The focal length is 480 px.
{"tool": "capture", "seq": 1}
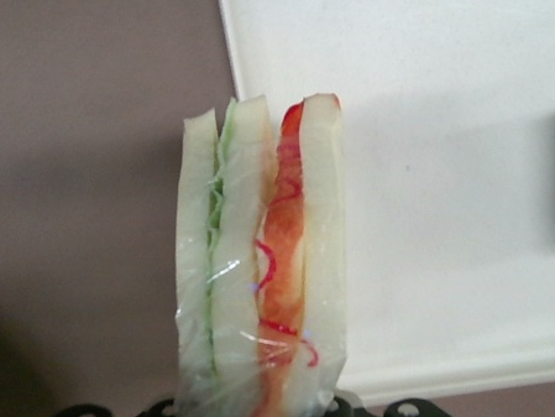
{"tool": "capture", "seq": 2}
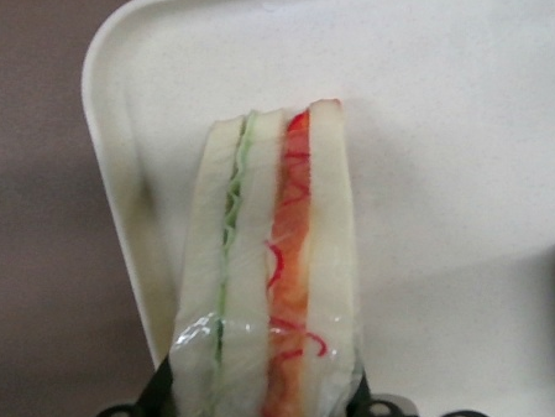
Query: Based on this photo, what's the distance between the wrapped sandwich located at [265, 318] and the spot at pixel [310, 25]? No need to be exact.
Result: About 0.11 meters
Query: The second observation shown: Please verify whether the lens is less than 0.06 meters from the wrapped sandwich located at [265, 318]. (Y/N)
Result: N
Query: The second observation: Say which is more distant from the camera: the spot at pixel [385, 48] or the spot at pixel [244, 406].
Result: The spot at pixel [385, 48]
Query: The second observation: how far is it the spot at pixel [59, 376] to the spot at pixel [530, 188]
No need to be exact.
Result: About 0.21 meters
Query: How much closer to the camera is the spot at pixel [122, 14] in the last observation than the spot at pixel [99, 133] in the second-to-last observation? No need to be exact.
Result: 0.09 meters
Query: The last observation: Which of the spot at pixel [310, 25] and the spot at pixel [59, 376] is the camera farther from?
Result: The spot at pixel [59, 376]
